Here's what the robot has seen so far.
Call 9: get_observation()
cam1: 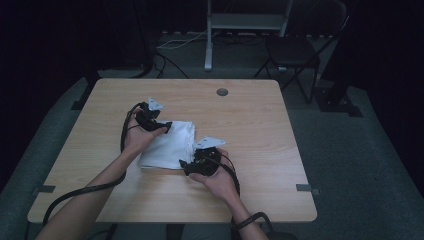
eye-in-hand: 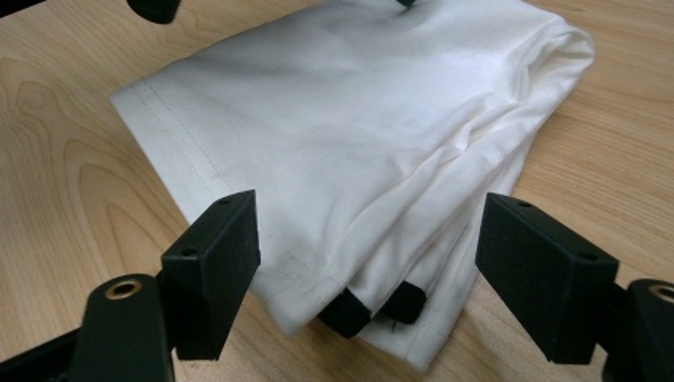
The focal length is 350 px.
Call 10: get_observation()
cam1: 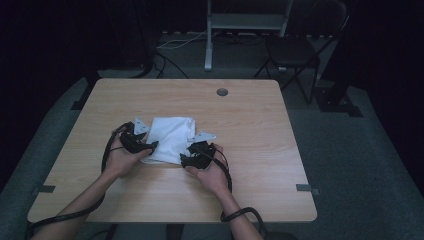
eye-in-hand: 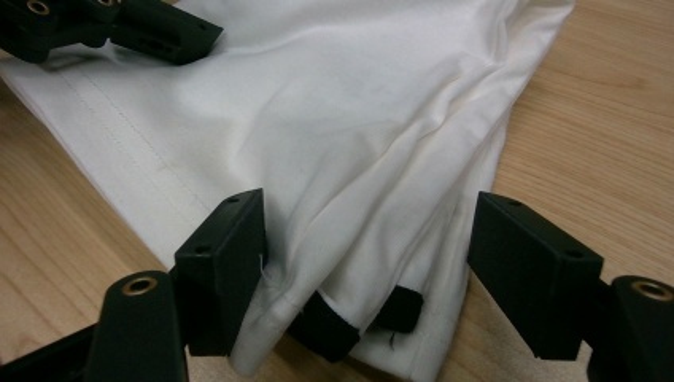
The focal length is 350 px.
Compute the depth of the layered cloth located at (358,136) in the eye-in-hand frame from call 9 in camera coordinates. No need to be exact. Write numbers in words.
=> fifteen centimetres
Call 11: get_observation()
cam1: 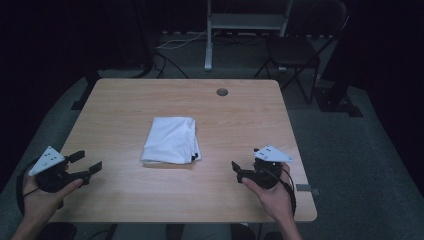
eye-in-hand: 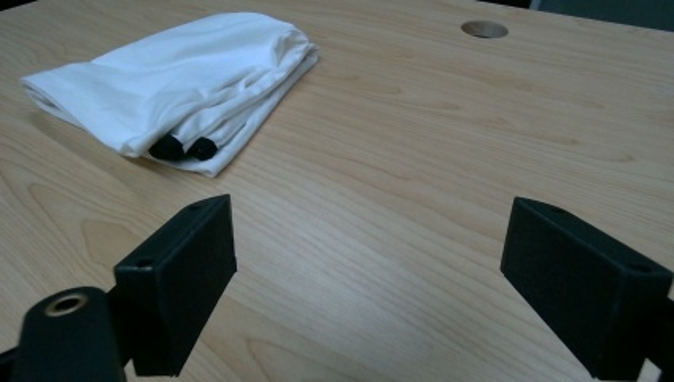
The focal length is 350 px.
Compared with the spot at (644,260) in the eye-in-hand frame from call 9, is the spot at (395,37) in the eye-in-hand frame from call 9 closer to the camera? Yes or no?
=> no
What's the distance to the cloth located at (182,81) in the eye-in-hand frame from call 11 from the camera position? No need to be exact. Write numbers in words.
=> twenty-seven centimetres
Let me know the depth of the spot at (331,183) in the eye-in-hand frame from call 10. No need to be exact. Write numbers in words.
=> nine centimetres
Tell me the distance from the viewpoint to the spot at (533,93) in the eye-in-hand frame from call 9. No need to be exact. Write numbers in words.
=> fifteen centimetres
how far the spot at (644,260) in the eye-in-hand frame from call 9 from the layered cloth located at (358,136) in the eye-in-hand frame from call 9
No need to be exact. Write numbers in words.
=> eleven centimetres
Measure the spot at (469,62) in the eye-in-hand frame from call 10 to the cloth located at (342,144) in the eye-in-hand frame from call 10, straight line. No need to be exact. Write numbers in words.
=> six centimetres
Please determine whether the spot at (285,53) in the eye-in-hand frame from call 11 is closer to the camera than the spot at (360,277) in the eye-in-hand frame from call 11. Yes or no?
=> no
